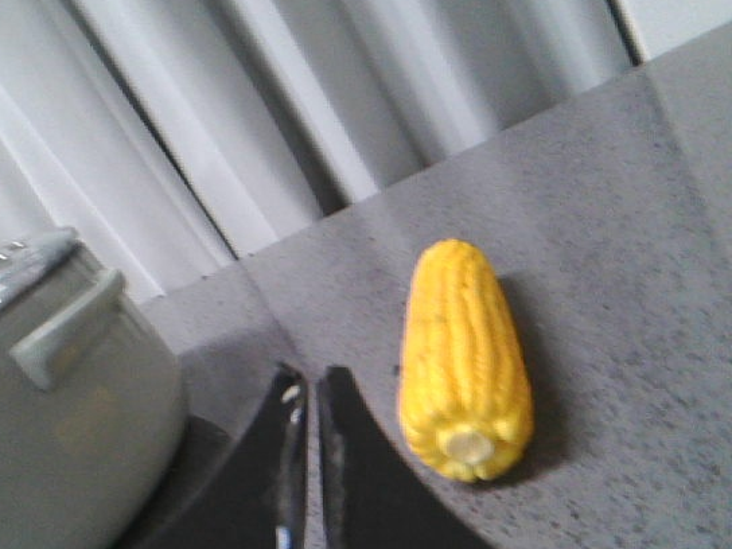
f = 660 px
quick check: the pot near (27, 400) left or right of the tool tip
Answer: left
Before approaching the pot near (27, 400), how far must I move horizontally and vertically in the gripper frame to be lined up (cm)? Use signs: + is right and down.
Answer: [-13.2, 11.5]
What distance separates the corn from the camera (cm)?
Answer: 24.2
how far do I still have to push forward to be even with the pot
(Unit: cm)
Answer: 17.3
